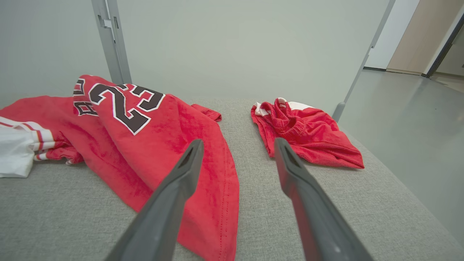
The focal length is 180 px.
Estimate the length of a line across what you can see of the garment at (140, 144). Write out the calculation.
Physical size ≈ 14.9 cm
Edge pixels: (113, 190), (170, 94)
Size in pixels = √((170 − 113)² + (190 − 94)²) = 112 px
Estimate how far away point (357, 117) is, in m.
1.778
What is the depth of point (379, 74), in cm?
340.0
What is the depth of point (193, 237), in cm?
16.3
